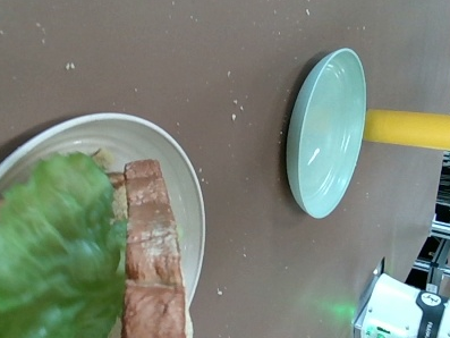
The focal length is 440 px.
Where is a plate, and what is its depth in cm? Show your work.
Position in the image: (330, 108)
Endpoints: (312, 216), (339, 50)
Size in the image = sqrt((339 - 312)^2 + (216 - 50)^2) = 168 px
Real size: about 19.1 cm
Distance = focal length * real size / size in the image = 440 * 19.1 / 168 = 50.0 cm
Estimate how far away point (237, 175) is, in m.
0.417
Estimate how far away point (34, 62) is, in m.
0.232
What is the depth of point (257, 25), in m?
0.389
